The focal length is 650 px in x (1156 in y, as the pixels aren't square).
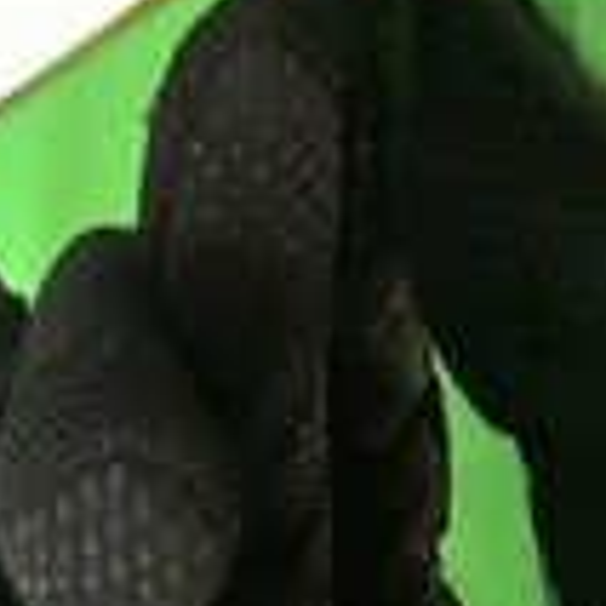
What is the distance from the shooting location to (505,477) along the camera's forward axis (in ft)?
4.737

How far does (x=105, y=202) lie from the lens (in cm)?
120.3

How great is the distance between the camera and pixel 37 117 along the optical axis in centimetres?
115.8

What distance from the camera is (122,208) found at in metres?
1.213
